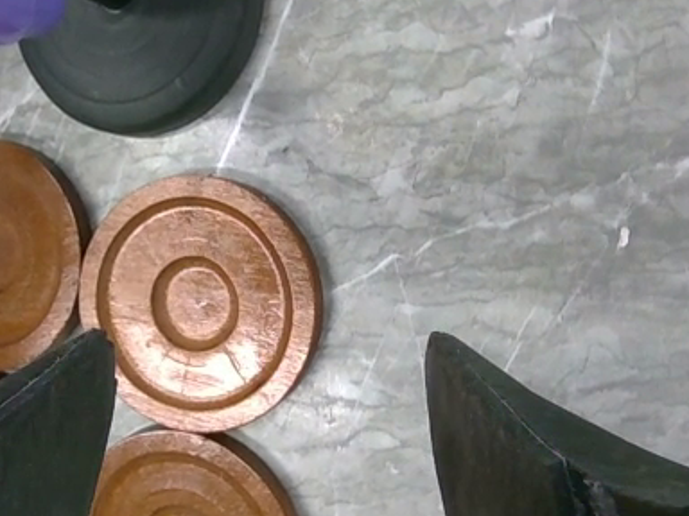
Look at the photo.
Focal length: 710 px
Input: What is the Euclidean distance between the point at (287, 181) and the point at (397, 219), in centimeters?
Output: 4.8 cm
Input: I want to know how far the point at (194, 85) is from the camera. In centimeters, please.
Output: 28.1 cm
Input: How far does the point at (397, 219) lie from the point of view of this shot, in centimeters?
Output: 28.2 cm
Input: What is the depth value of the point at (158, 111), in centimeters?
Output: 28.7 cm
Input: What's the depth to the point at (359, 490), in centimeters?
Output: 29.3 cm
